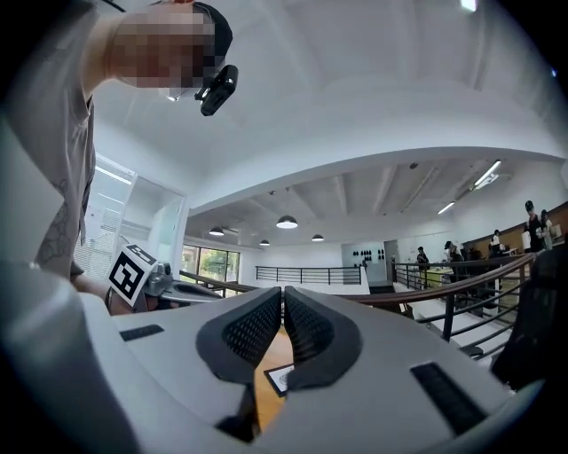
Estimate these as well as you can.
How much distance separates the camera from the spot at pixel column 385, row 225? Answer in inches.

191.1 inches

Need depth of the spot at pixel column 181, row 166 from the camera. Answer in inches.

83.4 inches

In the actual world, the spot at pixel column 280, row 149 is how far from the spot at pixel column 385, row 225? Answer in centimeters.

551.7 centimeters

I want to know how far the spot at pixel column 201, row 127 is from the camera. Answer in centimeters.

183.4 centimeters

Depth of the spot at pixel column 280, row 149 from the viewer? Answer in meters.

1.498 meters

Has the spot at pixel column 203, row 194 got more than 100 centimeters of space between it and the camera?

Yes

